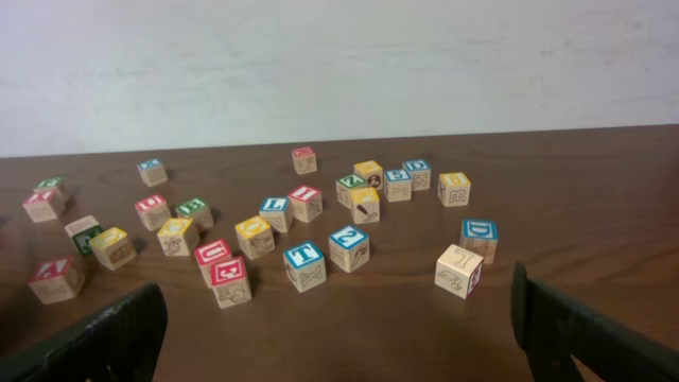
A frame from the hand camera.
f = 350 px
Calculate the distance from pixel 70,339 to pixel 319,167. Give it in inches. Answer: 19.0 in
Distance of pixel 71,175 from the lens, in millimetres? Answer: 581 mm
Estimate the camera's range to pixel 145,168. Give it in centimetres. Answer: 51.3 cm
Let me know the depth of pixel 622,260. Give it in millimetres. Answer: 328 mm
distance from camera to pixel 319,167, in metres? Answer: 0.543 m
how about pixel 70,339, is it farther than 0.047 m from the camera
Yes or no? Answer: yes
